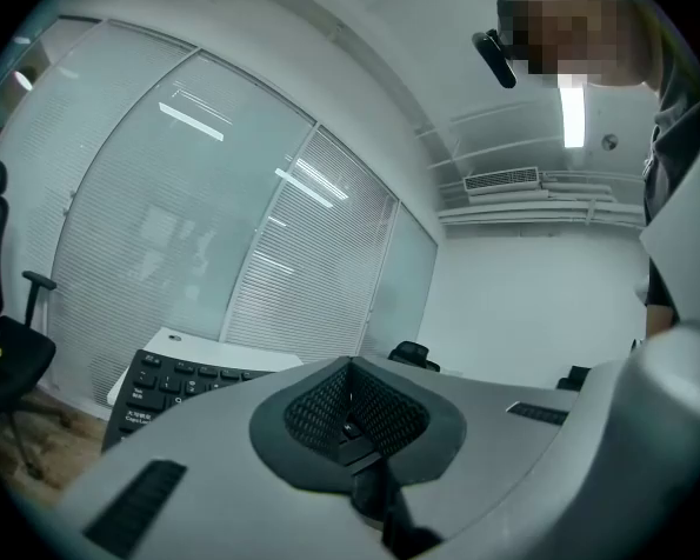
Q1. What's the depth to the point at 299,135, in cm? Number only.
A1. 95.2

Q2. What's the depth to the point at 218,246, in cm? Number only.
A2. 77.3

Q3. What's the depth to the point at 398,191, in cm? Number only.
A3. 161.2

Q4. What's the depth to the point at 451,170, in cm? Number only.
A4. 209.4

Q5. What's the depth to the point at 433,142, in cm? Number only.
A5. 185.3

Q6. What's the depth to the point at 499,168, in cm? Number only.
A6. 170.1

